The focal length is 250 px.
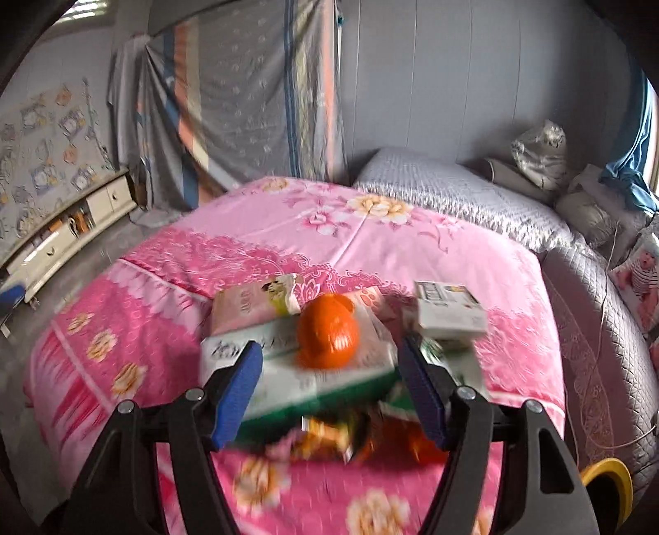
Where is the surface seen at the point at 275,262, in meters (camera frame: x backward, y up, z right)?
(-0.345, 0.025, -0.075)

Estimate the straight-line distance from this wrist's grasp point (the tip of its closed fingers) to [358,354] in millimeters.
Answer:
62

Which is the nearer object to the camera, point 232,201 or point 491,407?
point 491,407

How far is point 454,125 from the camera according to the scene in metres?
1.41

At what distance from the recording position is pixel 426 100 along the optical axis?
4.451ft

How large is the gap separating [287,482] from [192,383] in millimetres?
125

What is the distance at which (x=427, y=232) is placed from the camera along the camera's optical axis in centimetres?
42.4

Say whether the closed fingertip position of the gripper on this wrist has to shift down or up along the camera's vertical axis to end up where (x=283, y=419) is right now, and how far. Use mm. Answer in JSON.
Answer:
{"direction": "down", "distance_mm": 57}

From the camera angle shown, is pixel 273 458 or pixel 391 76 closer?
pixel 273 458

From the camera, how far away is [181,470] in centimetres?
4.0

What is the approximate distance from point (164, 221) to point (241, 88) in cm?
122.4

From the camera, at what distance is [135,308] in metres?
0.26

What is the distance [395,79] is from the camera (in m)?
1.32

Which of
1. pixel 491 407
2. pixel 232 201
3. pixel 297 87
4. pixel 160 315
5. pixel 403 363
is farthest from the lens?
pixel 297 87

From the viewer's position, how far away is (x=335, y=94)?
1.17 meters

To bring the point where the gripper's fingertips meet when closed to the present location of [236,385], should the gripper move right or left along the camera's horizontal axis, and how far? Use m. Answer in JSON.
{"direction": "left", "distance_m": 0.035}

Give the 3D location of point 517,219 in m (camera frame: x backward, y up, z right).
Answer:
(-0.891, 0.275, 0.851)

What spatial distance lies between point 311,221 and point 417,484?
41.0 cm

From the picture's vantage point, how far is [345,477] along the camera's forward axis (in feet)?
0.48

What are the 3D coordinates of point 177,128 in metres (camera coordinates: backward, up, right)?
(-1.358, 1.116, -1.118)

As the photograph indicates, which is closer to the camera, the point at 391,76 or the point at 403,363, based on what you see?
the point at 403,363

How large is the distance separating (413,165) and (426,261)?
3.884 ft

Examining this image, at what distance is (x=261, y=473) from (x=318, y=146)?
1478 millimetres

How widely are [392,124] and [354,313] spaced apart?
1.82 meters

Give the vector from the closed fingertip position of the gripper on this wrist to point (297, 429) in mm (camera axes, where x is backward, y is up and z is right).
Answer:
(-10, -58, -22)

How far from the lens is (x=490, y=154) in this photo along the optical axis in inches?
56.90

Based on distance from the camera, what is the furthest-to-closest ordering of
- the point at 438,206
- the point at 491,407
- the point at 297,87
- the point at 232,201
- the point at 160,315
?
1. the point at 297,87
2. the point at 438,206
3. the point at 232,201
4. the point at 160,315
5. the point at 491,407
